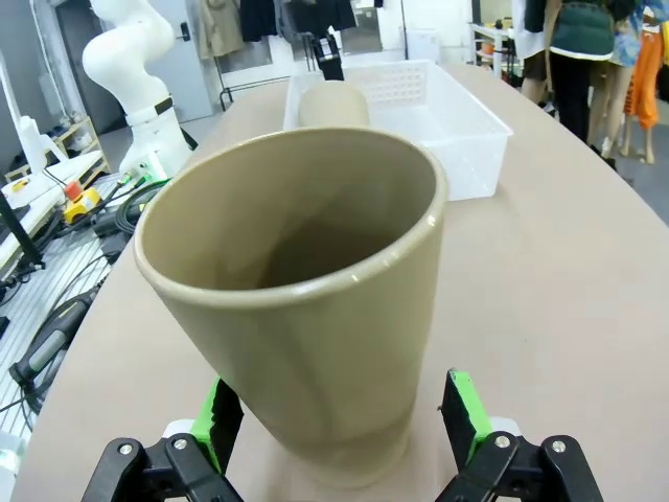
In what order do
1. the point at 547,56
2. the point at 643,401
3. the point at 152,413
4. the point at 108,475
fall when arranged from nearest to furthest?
the point at 108,475, the point at 643,401, the point at 152,413, the point at 547,56

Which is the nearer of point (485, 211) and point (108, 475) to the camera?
point (108, 475)

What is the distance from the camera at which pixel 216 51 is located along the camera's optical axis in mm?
3192

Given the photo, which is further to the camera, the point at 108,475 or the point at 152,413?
the point at 152,413

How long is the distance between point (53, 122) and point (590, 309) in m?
4.133

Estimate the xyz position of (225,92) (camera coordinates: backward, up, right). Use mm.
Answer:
(-3740, 1873, -1201)

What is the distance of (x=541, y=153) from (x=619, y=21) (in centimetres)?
170.4

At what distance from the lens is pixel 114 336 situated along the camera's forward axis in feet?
0.942

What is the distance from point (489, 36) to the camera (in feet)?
7.627

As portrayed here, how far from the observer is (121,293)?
330 millimetres

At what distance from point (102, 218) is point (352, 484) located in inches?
29.63

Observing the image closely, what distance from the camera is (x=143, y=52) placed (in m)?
0.635

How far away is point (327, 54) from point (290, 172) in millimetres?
395

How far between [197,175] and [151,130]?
76.9cm

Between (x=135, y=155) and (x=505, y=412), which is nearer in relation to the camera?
(x=505, y=412)

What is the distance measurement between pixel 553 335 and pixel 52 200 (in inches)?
42.76

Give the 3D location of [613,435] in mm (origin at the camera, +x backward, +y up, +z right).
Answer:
(-166, -101, 164)

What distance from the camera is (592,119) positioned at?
1685mm

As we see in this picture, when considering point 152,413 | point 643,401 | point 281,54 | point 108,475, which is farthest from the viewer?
point 281,54

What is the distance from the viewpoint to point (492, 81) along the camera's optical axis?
0.683 m

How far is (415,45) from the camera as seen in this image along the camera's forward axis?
3229 millimetres

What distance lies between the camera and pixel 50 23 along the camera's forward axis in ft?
8.360

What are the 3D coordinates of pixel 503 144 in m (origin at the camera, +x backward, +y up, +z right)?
(-0.311, 0.109, 0.152)
